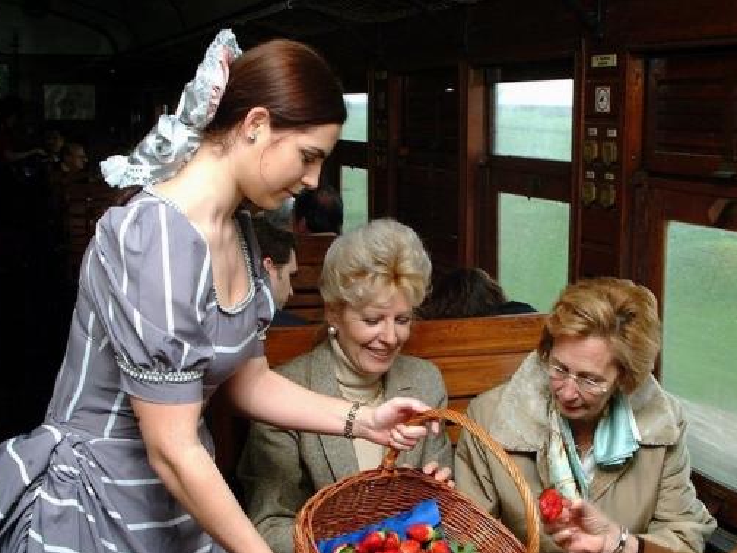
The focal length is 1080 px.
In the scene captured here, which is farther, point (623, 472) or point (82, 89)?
point (82, 89)

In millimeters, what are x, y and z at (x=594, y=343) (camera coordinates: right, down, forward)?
(592, 176, 2816)

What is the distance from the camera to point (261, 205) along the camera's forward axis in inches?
80.4

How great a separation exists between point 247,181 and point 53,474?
2.21 feet

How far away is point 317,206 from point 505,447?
3.41 meters

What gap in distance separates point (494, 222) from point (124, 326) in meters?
4.45

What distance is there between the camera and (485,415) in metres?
2.99

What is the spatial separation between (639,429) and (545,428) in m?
0.25

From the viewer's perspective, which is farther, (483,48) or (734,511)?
(483,48)

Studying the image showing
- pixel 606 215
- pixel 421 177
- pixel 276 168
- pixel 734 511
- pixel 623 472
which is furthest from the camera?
pixel 421 177

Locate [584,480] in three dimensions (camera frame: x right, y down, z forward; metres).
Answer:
(0.58, 0.55, 2.91)

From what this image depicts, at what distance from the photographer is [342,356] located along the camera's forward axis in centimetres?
309

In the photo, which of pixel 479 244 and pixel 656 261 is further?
pixel 479 244

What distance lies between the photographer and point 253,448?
2938mm

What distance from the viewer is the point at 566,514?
2350mm

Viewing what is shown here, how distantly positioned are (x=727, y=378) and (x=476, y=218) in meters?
2.36

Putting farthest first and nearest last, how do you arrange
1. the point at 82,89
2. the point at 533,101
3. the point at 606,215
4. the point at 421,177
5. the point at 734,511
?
the point at 82,89
the point at 421,177
the point at 533,101
the point at 606,215
the point at 734,511

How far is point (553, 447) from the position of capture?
290 centimetres

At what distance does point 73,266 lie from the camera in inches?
353

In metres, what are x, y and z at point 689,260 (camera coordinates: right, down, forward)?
(1.30, -0.06, 4.34)

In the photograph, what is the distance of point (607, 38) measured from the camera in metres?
4.58

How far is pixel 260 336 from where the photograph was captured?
2.24 m

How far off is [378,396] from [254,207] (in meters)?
0.90
